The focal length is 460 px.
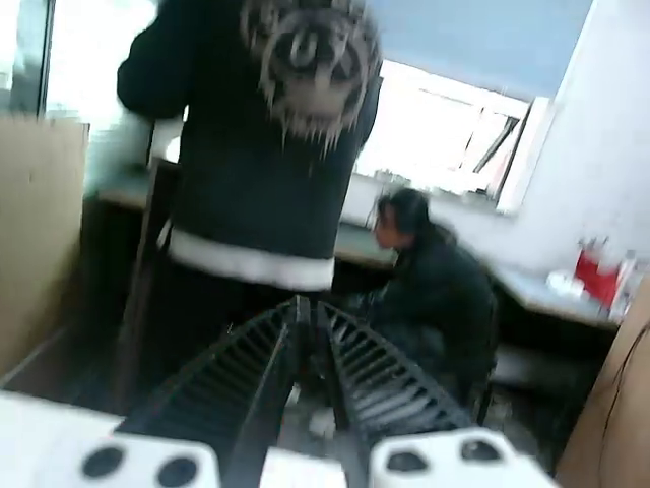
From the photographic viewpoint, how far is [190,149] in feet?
2.895

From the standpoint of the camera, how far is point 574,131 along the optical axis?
2.458 m

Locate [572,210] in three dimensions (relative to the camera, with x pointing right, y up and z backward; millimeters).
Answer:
(1318, 187, -2567)

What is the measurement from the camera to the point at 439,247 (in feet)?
4.814

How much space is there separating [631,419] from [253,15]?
5.972 feet

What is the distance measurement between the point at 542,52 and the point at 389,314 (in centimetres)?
176.4

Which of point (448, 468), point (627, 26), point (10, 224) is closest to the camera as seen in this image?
point (448, 468)

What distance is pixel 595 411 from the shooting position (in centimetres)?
186.3

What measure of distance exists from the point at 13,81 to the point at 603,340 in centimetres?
273.0

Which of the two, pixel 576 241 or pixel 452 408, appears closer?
pixel 452 408

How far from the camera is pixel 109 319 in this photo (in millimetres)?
1905

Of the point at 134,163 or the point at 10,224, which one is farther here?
the point at 134,163

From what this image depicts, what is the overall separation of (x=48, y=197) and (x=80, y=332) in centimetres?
59.0

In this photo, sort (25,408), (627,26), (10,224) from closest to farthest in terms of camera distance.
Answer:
(25,408), (10,224), (627,26)

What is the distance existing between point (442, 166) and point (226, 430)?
2.587m

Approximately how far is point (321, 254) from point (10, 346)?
38.75 inches

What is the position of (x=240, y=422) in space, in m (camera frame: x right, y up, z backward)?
(-0.018, -0.034, -0.087)

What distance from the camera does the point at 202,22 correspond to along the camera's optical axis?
80.3 cm

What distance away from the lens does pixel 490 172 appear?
8.363 ft

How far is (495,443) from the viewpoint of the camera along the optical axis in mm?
76

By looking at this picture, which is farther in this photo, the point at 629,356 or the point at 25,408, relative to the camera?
the point at 629,356

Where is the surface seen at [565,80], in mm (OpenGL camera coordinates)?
(1191, 850, -2391)

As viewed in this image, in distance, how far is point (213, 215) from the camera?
2.917ft
